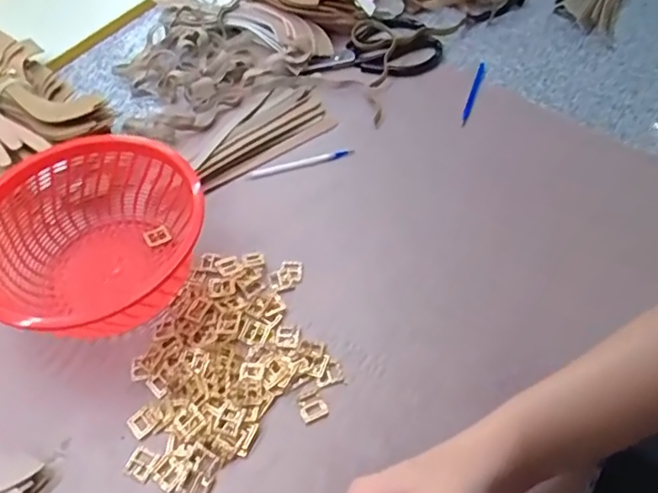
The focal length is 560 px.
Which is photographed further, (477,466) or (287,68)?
(287,68)

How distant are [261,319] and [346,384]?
0.290ft

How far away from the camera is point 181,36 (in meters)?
0.66

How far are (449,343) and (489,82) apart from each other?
318 millimetres

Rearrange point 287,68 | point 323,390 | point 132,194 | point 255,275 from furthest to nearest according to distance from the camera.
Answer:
point 287,68, point 132,194, point 255,275, point 323,390

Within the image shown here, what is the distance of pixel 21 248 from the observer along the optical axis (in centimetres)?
48.6

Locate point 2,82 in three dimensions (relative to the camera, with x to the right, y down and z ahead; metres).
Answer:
(-0.335, -0.169, 0.577)

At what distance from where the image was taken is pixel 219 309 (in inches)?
18.30

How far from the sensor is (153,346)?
17.67 inches

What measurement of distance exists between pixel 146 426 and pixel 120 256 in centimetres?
16.1

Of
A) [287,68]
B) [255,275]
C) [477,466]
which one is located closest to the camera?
[477,466]

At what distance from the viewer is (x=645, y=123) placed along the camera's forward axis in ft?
1.90

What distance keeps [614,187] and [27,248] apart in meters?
0.55

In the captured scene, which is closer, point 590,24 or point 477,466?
point 477,466

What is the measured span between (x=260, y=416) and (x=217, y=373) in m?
0.05

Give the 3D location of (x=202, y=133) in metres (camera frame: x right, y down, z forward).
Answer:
(-0.135, -0.121, 0.602)

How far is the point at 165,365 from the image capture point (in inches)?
17.33

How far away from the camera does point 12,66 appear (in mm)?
602

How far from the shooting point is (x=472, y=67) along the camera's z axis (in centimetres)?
65.2

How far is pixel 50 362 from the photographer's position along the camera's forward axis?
45.4 cm

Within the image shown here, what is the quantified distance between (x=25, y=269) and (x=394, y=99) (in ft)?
1.31

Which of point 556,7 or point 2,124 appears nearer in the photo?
point 2,124

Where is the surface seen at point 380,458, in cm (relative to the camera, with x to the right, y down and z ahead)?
(3.7, 15.2, 40.4)
